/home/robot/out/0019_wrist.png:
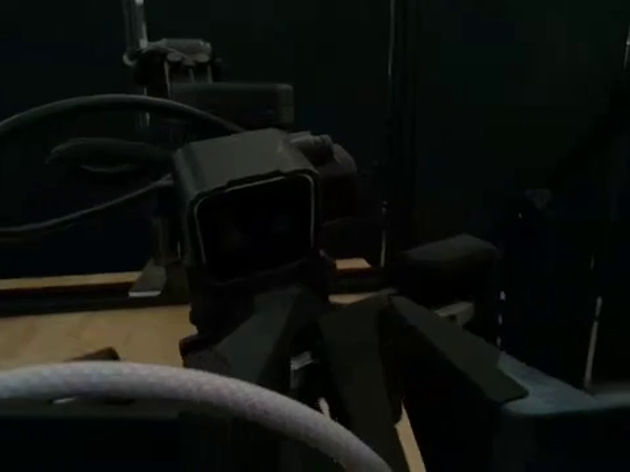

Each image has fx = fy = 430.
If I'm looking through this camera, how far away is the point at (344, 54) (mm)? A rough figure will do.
The depth is 1144 millimeters.
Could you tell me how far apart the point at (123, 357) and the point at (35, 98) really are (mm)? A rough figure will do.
The distance is about 851 millimeters.
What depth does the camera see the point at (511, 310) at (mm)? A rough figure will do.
That's 793 millimeters.
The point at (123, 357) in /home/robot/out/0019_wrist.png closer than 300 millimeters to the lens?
No.
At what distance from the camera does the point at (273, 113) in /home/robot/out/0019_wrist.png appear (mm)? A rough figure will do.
The depth is 221 millimeters.
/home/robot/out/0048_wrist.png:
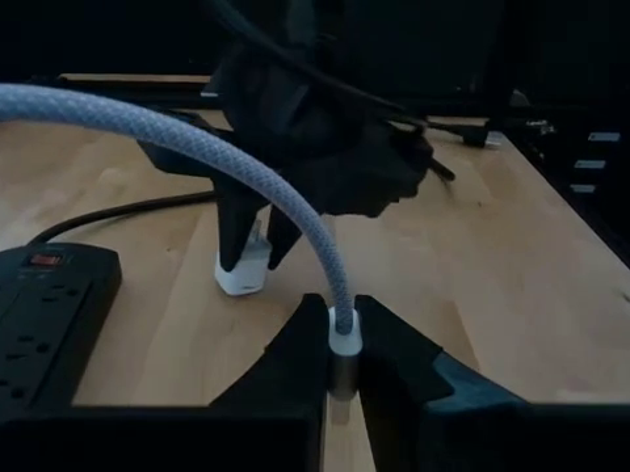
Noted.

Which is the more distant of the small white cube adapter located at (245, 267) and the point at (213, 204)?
The point at (213, 204) is further away.
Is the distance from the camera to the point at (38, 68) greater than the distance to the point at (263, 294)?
Yes.
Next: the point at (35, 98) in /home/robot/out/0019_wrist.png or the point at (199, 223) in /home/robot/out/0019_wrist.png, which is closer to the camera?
It's the point at (199, 223) in /home/robot/out/0019_wrist.png.
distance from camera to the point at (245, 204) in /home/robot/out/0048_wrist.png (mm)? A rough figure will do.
About 253 millimeters from the camera.
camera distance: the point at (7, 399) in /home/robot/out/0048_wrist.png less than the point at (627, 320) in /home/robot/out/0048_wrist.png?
Yes.
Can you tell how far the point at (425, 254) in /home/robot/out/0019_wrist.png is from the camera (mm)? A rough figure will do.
It's about 188 millimeters away.
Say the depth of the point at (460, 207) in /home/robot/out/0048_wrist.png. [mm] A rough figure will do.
Roughly 442 millimeters.
